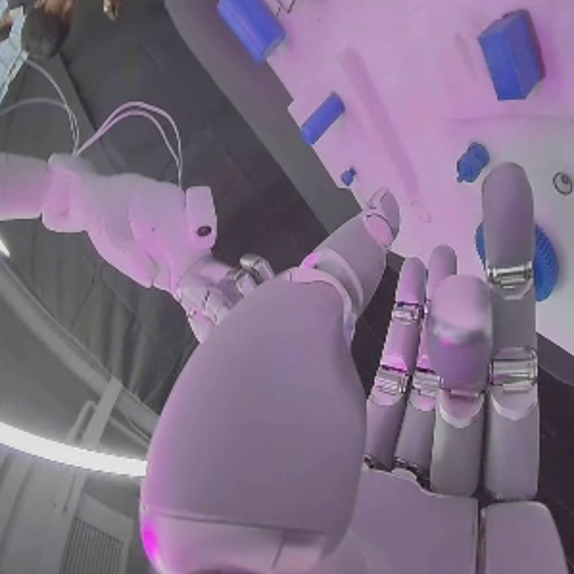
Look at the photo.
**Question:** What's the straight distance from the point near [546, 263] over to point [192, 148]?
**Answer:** I'd say 53.1 in.

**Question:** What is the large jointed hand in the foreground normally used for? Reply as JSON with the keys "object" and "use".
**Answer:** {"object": "robot hand", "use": "grasping and handling objects"}

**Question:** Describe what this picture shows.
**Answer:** A pale robot hand is held up close to the camera near a light tabletop with several blue objects on it, with another robot arm and hand to the left.

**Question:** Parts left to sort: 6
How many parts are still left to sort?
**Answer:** There are 6 parts left to sort.

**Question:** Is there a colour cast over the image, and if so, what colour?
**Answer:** Yes, pinkish purple

